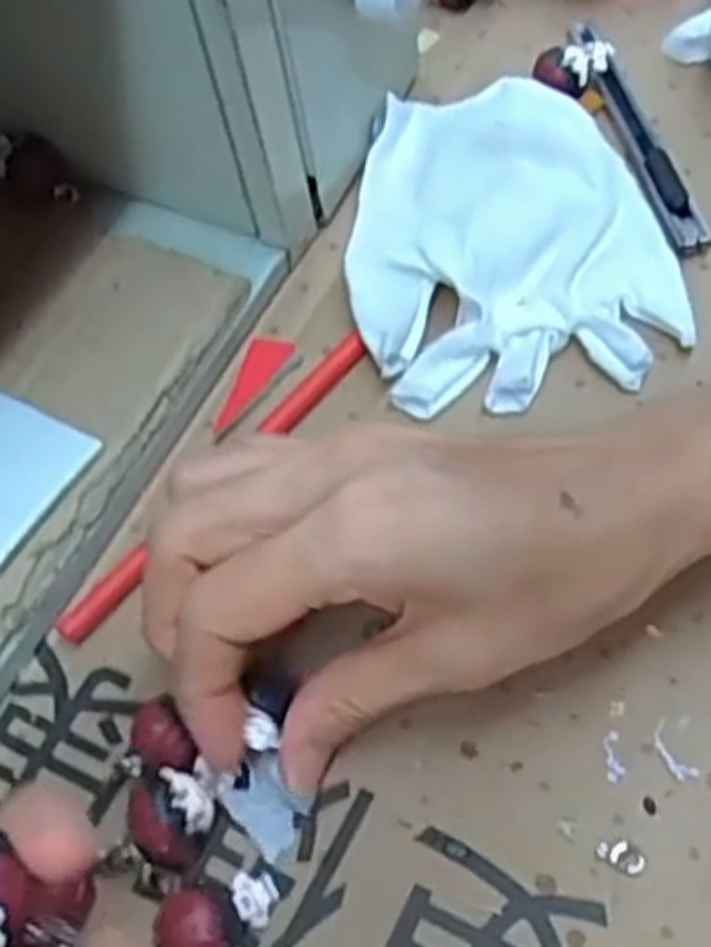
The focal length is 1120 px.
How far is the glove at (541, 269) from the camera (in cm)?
37.1
